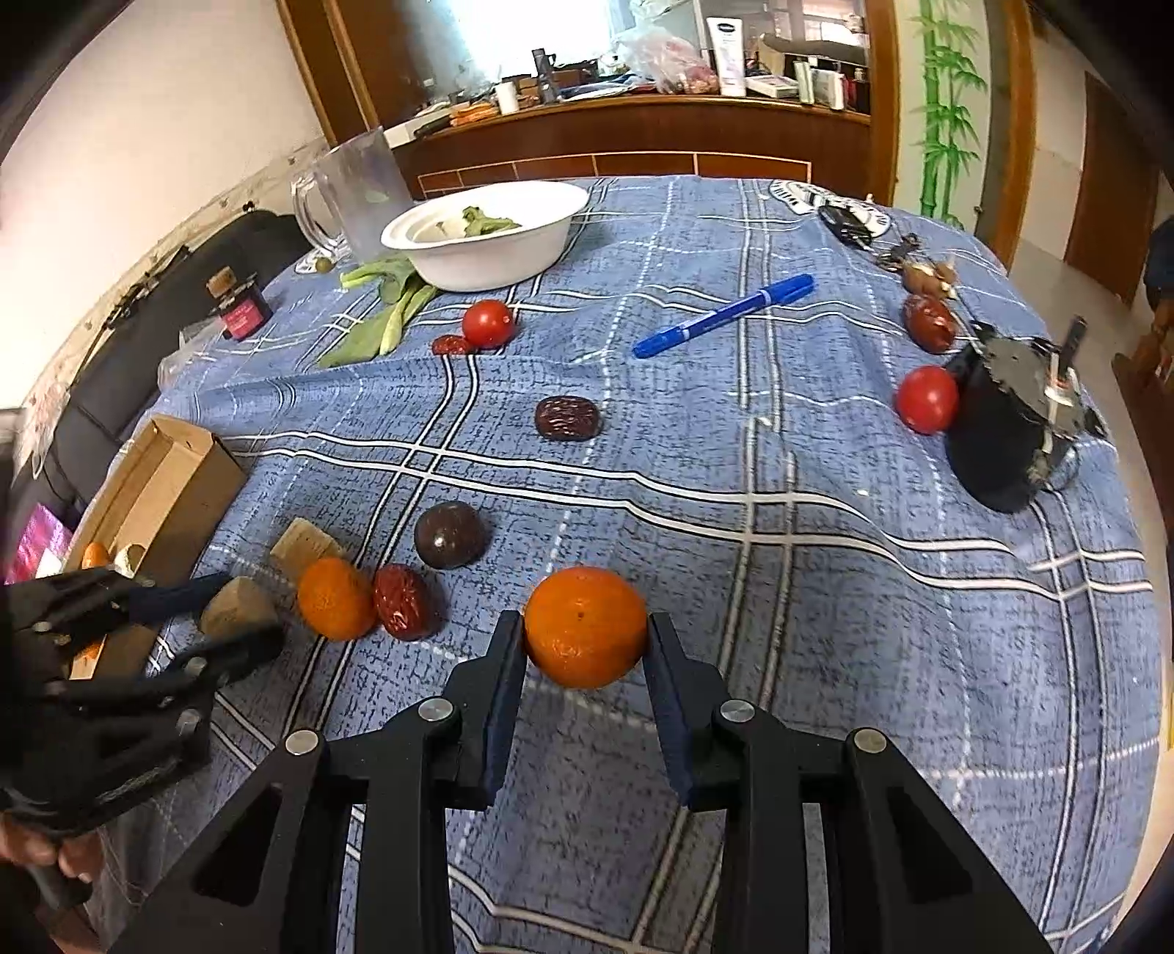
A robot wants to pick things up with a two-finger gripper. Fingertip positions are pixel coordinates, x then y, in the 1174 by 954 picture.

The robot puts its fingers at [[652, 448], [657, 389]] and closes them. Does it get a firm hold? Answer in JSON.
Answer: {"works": false, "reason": "misses"}

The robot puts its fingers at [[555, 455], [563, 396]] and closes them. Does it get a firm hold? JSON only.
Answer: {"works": true}

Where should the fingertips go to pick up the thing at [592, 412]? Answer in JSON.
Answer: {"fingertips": [[553, 467], [583, 385]]}

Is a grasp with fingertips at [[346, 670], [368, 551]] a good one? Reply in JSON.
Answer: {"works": true}

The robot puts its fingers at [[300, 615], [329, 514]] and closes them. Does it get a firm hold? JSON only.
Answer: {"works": false, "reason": "misses"}

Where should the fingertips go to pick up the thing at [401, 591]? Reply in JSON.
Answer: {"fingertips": [[367, 669], [382, 549]]}

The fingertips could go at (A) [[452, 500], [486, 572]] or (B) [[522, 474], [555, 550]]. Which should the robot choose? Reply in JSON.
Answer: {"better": "A", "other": "misses"}

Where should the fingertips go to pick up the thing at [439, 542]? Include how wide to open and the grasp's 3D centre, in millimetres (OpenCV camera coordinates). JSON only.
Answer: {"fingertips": [[399, 527], [516, 559]], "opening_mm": 57, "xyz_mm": [-50, 14, 169]}

